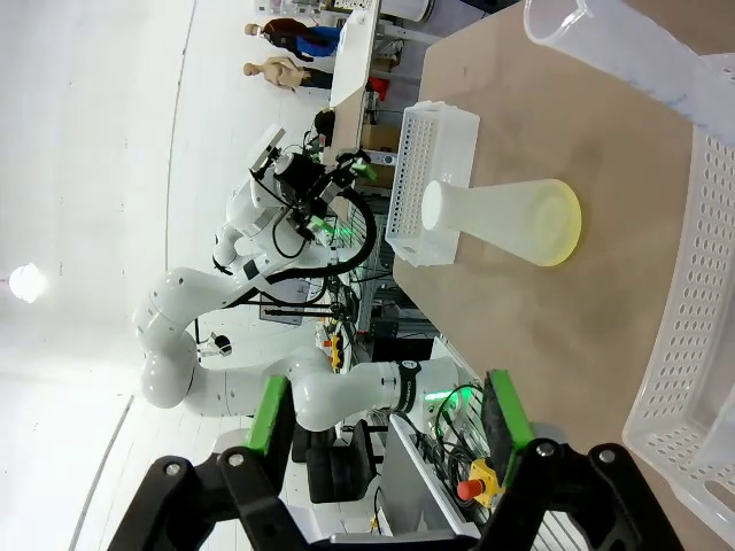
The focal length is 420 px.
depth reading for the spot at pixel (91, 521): 1.81 m
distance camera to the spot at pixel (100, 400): 2.89 m
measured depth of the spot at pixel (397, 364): 0.93 m
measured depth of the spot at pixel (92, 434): 2.49 m
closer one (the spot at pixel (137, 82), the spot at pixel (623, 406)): the spot at pixel (623, 406)
